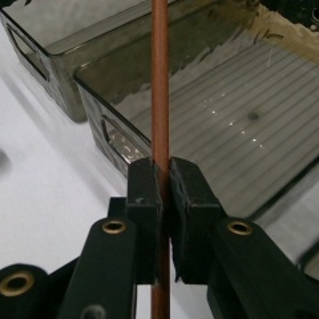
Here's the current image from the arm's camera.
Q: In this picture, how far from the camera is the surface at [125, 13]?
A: ~0.394 m
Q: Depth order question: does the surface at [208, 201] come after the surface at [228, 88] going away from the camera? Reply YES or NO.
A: NO
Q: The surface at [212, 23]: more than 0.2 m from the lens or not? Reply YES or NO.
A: YES
